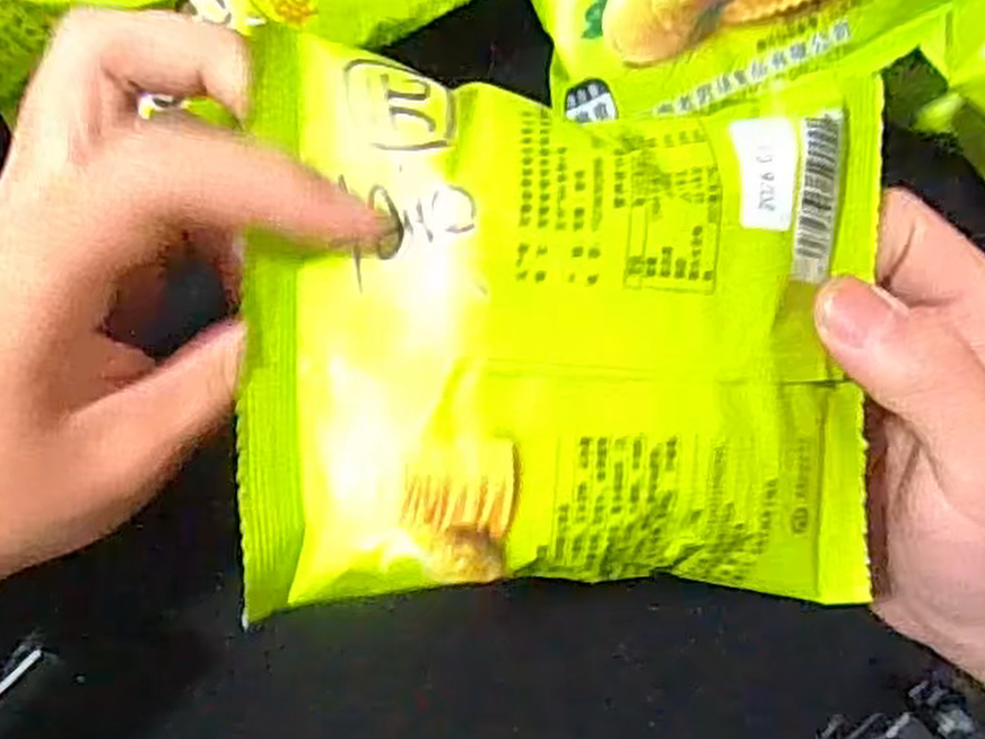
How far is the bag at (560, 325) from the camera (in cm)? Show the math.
Edge pixels: (242, 276), (873, 276)
Actual size ≈ 13.5 cm
Size in pixels = 873 - 242 = 631 px
Focal length ≈ 900 px
Depth = focal length · actual size / size in pixels = 900 · 13.5 / 631 = 19.3 cm
